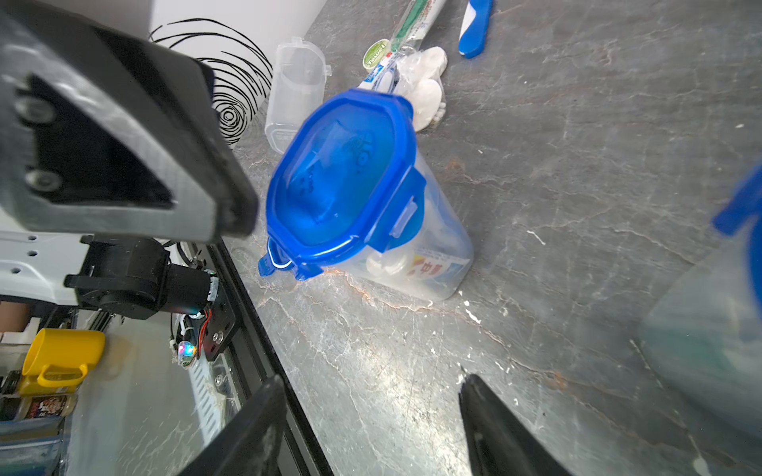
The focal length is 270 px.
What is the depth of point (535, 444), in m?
0.064
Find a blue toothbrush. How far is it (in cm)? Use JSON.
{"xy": [469, 35], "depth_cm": 29.2}
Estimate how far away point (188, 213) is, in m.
0.080
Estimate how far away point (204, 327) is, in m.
0.373
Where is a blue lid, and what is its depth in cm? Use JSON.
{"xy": [345, 192], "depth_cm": 11.4}
